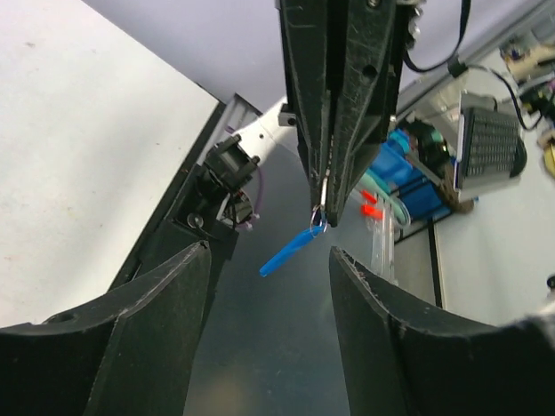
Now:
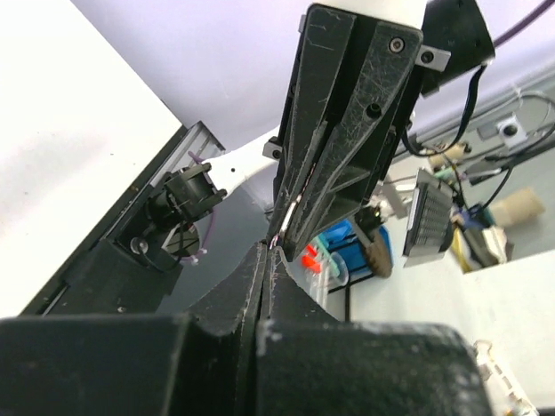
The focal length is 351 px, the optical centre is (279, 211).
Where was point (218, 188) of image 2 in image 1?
[251, 155]
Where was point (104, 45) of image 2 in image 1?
[133, 44]
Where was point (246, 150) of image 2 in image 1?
[269, 118]
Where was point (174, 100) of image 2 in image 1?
[208, 79]
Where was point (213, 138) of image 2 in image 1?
[251, 106]
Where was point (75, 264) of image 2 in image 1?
[144, 244]
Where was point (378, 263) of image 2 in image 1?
[455, 199]
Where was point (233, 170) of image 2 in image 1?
[261, 136]
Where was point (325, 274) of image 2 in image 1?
[389, 220]
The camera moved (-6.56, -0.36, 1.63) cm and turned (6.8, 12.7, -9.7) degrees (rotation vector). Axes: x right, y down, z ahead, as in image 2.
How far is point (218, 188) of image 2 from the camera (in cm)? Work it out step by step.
Match in image 1: (251, 155)
Lens distortion: small
Corrected for the turn = (251, 155) rotated by (-6.8, -12.7, 9.7) degrees = (178, 185)
Disparity in x = 178 - 218 = -40 px
Pixels from centre = 178 - 279 = -101 px
Depth = (focal length · move right - pixels from centre · move ahead) / disparity = (351 · (-6.56) - (-101) · 1.63) / (-40) = (-2302.56 - (-164.63)) / (-40) = -2137.93 / (-40) = 53.4 cm
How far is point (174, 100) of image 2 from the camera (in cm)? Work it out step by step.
Match in image 1: (208, 79)
Lens distortion: small
Corrected for the turn = (208, 79) rotated by (-6.8, -12.7, 9.7) degrees = (148, 101)
Disparity in x = 148 - 174 = -26 px
Pixels from centre = 148 - 279 = -131 px
Depth = (focal length · move right - pixels from centre · move ahead) / disparity = (351 · (-6.56) - (-131) · 1.63) / (-26) = (-2302.56 - (-213.53)) / (-26) = -2089.03 / (-26) = 80.3 cm
